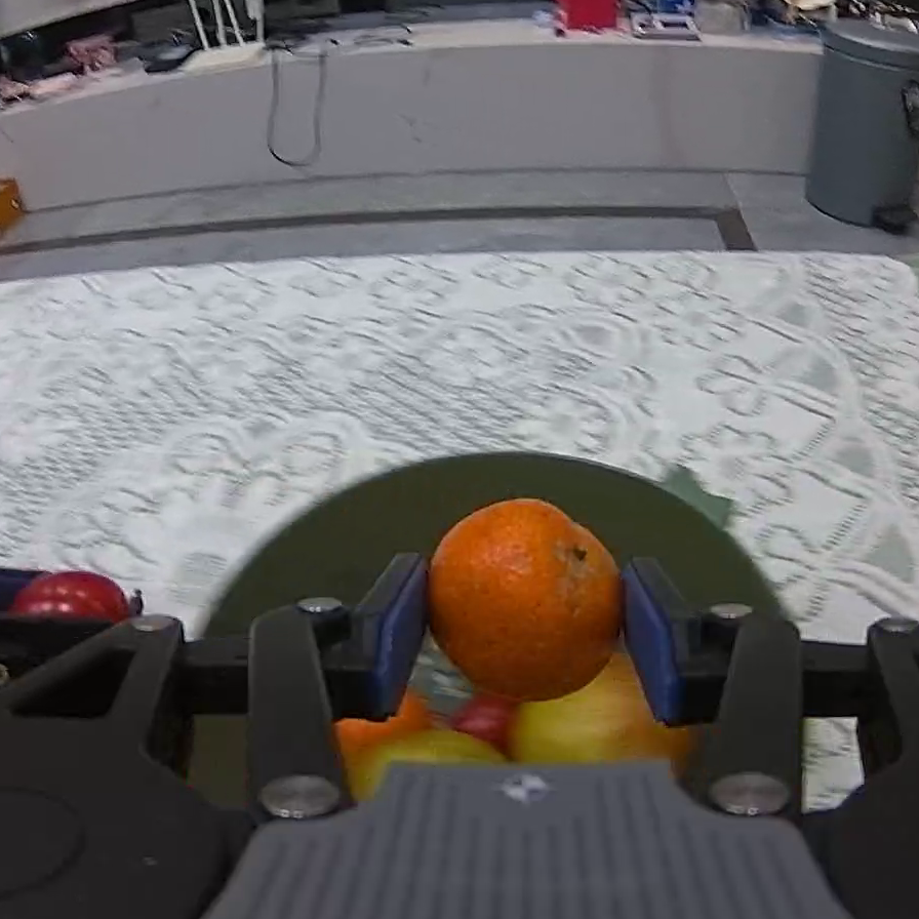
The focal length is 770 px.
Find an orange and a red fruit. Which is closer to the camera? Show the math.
Orange: pixel (524, 588), depth ≈ 13.2 cm
Red fruit: pixel (484, 717), depth ≈ 26.4 cm
Comparison: 13.2 < 26.4
Closer to the camera: orange
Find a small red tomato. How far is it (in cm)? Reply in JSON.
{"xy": [56, 592], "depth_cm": 16.0}
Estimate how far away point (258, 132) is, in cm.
168.9
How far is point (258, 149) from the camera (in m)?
1.72
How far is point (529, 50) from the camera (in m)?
1.56
